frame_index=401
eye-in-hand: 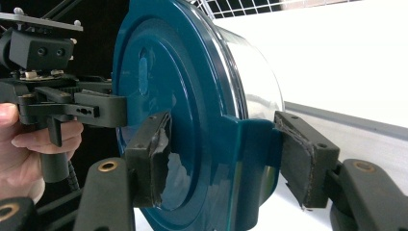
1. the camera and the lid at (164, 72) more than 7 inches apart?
No.
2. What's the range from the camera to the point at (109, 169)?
2.5 inches.
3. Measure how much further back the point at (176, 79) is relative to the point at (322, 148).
1.0 inches.
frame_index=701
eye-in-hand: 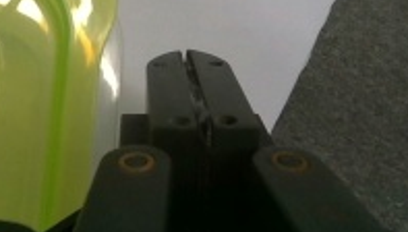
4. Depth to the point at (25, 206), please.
5.4 inches.
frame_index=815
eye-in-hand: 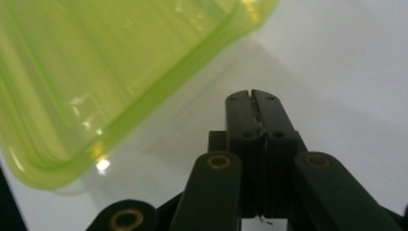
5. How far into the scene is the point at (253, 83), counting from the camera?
5.4 inches.
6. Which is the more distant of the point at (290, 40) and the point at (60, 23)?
The point at (60, 23).
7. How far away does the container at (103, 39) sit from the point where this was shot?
6.7 inches.
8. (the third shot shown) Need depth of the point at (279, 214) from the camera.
3.1 inches.
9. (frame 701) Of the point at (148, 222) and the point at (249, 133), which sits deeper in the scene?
The point at (249, 133).
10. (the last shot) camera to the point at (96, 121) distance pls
6.4 inches.
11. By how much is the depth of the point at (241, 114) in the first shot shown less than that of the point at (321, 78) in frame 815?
1.8 inches.
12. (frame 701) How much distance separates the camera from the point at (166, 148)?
3.1 inches.
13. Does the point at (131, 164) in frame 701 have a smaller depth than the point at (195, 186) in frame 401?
Yes.
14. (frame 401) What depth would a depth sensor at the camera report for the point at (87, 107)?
5.9 inches.
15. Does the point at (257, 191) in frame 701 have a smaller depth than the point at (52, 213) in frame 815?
Yes.
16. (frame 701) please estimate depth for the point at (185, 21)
6.4 inches.
